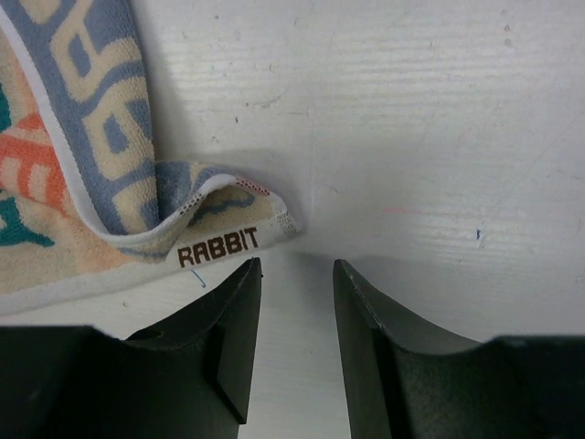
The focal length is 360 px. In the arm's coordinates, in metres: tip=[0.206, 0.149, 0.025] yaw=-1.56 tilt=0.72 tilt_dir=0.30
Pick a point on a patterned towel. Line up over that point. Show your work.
Patterned towel: pixel (92, 209)
Spot straight below the gripper: (306, 256)
Offset right in the image: about -0.080 m
Offset up in the image: about 0.025 m
Image right, in the arm's axes = (cos(yaw), sin(yaw)) = (cos(-1.56), sin(-1.56)) = (0.011, -1.000)
Image up, in the arm's axes = (-sin(yaw), cos(yaw)) = (1.000, 0.011)
Move = offset right * image right + offset up * image up = -0.080 * (0.011, -1.000) + 0.025 * (1.000, 0.011) = (0.024, 0.080) m
Target = tip + move = (0.206, 0.149) + (0.024, 0.080) = (0.230, 0.229) m
Distance to move = sqrt(0.024^2 + 0.080^2) = 0.084 m
Lined up already (within 0.02 m)? 0.084 >= 0.02, so no
